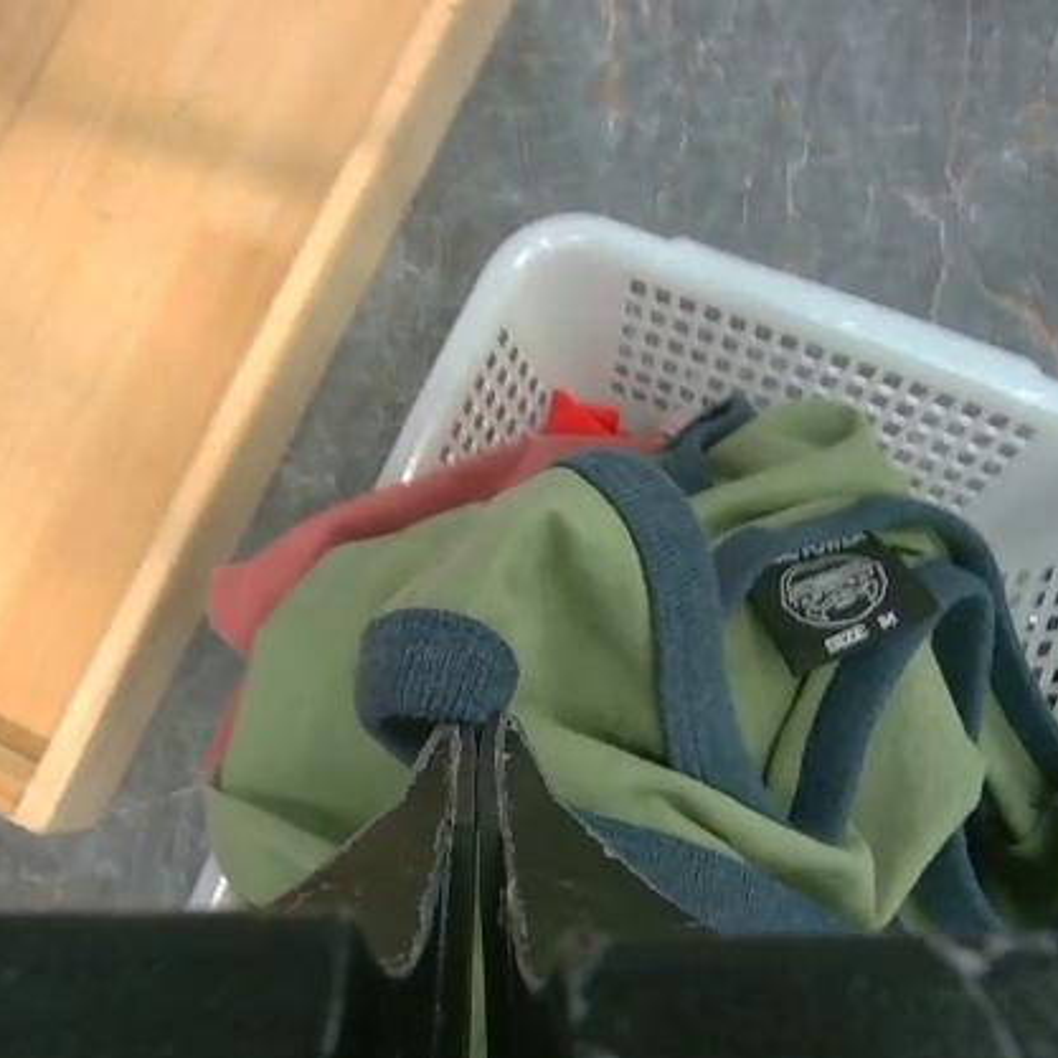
Operator: If the red garment seen at (249,589) were slid straight up to the top edge of the photo, would it still be in the left half?
Robot: yes
Operator: If the red garment seen at (249,589) were pushed directly away from the centre of the photo, which way would it move in the image, right or left?
Robot: left
